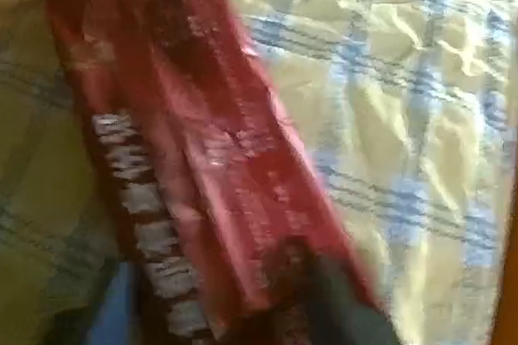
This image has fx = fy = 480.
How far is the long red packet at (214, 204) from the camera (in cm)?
13.4
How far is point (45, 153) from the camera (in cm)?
14.2
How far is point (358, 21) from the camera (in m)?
0.17
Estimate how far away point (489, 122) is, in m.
0.16
